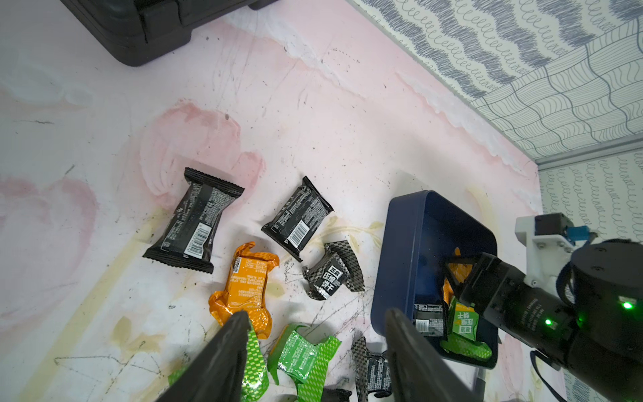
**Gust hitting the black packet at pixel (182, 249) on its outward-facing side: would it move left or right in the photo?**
Right

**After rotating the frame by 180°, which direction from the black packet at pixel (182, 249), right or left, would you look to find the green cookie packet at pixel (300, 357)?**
Left

